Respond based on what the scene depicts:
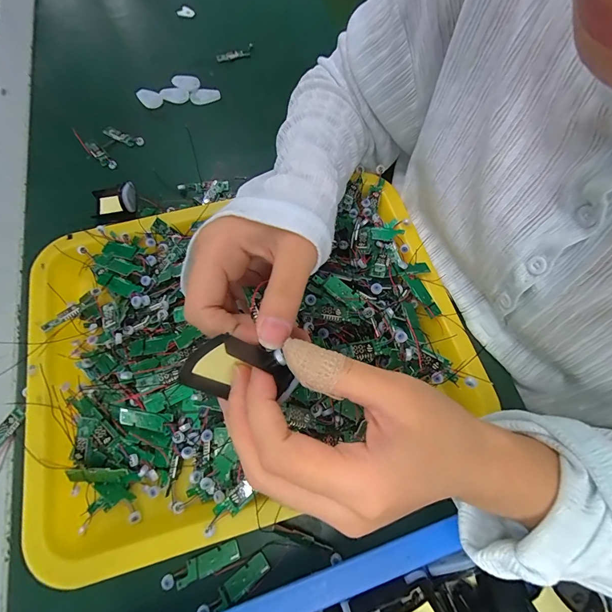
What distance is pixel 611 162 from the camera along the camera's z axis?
16.6 centimetres

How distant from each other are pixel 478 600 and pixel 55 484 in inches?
11.50

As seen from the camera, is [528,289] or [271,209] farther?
[528,289]

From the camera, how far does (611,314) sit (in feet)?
0.64

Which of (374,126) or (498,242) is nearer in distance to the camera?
(498,242)

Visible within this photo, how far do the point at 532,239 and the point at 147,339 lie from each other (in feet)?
0.90

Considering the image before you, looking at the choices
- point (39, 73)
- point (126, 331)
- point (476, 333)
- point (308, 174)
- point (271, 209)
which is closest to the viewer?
point (271, 209)

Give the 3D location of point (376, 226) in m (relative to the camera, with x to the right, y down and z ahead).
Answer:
(0.064, -0.073, 0.309)

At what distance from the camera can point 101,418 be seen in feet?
0.80

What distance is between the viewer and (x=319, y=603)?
7.70 inches

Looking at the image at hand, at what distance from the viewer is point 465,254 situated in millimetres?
272

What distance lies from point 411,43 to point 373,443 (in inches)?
10.29

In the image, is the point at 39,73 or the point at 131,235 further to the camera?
the point at 39,73

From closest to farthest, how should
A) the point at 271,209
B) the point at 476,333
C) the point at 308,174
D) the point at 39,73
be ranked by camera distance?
the point at 271,209, the point at 308,174, the point at 476,333, the point at 39,73

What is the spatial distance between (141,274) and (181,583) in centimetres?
22.3

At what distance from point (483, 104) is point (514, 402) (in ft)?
0.76

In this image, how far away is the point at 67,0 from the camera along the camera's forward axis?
0.51 meters

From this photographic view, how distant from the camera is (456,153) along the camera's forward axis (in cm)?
24.8

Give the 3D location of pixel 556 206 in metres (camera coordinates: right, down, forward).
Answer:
(0.148, -0.059, 0.202)

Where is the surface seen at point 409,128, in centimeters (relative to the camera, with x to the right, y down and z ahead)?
(8.7, -15.0, 28.6)

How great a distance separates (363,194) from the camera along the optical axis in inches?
12.80

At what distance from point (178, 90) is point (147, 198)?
164 millimetres

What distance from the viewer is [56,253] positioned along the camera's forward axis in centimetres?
29.2
